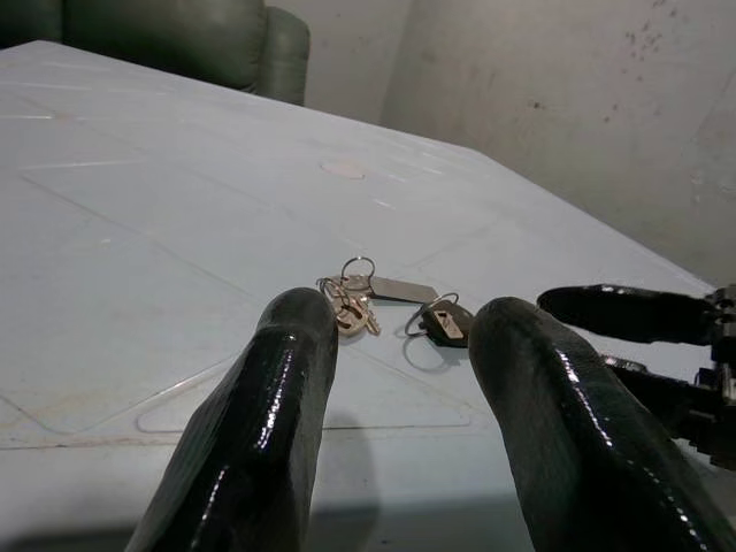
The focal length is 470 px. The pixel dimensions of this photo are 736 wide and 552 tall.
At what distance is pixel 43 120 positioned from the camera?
15.01 inches

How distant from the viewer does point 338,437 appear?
17.0cm

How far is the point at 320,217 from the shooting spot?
36.0 centimetres

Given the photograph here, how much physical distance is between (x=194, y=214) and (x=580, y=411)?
11.24 inches

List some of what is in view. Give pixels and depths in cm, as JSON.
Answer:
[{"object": "keys", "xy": [353, 317], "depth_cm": 23.9}]

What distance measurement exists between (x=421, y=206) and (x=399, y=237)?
0.112 m

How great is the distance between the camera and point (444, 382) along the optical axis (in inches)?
8.59

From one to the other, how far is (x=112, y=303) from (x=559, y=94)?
38.28 inches

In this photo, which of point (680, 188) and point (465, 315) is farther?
point (680, 188)

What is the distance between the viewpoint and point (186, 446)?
62mm

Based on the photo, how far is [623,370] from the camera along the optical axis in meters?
0.196

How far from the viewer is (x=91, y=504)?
12.6cm

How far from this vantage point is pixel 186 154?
0.408m

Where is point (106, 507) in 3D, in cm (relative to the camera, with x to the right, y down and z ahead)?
(-7.4, 6.4, 12.7)

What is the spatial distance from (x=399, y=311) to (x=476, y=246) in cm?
16.5

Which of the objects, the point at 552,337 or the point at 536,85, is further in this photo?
the point at 536,85

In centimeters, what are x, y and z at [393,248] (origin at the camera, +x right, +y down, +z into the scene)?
(1.4, -1.7, 34.5)

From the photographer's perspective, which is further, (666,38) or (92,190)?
(666,38)
